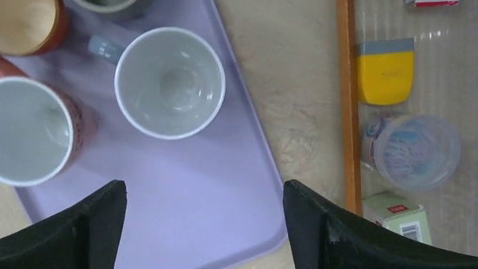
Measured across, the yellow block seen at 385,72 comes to 4.5 centimeters.
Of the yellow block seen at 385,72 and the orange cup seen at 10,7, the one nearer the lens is the orange cup.
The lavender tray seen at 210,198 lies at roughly 31.2 centimeters from the camera.
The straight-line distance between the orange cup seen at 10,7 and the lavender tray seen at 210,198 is 21.5 centimeters.
